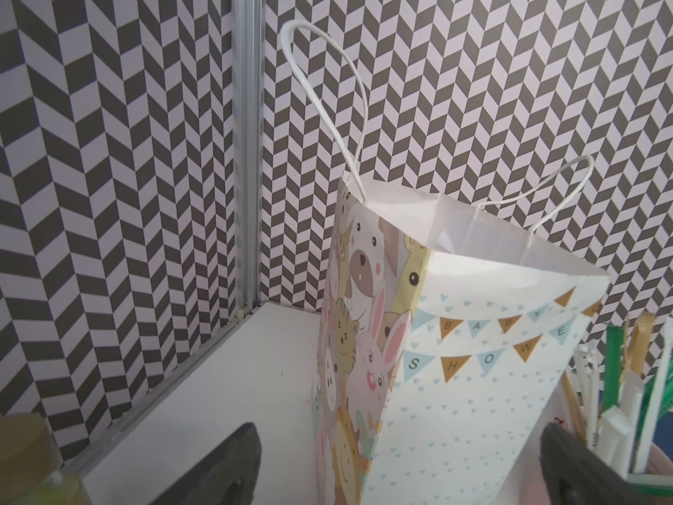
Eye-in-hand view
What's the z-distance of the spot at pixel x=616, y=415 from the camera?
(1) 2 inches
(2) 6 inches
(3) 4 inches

(2)

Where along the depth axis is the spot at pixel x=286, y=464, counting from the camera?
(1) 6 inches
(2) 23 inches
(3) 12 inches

(3)

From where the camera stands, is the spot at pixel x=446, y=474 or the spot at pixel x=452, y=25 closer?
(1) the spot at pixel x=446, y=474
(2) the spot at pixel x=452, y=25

(1)

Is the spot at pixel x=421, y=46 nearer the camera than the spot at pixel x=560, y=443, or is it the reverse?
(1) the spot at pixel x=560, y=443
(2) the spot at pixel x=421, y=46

(1)

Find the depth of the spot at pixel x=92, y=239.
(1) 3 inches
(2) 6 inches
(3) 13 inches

(3)

